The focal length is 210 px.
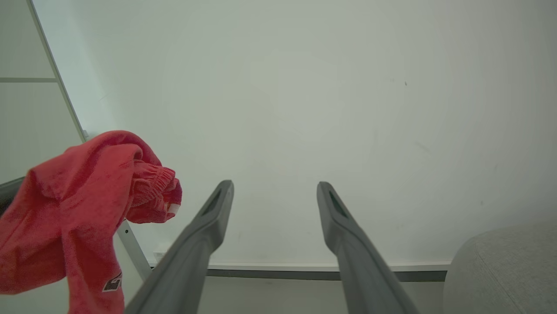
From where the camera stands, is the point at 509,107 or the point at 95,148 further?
the point at 509,107

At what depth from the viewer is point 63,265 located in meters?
0.165

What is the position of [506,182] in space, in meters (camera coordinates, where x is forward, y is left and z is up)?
(0.504, -0.578, -0.020)

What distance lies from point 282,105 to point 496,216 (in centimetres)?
65.5

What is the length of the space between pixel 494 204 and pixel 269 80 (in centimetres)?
69.1

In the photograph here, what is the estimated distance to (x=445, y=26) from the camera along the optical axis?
441 mm

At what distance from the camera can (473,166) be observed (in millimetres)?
515

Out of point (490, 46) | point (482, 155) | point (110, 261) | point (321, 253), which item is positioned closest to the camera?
point (110, 261)

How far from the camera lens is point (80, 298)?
0.512 feet

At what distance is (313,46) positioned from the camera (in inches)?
21.06

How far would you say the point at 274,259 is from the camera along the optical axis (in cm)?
81.8

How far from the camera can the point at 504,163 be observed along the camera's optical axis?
1.614 ft

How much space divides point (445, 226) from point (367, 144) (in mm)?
327

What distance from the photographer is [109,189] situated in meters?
0.183

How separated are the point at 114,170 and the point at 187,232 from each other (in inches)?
6.51

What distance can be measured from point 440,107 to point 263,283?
81.4cm

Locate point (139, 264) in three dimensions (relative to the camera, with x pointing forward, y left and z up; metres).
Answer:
(0.833, 0.551, -0.359)

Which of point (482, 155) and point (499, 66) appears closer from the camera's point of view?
point (499, 66)

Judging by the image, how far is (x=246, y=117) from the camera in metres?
0.658

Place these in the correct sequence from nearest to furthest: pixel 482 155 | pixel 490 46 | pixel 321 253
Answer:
pixel 490 46
pixel 482 155
pixel 321 253

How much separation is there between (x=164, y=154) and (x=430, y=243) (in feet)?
3.100

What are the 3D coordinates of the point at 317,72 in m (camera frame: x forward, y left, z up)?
(0.554, -0.107, 0.268)
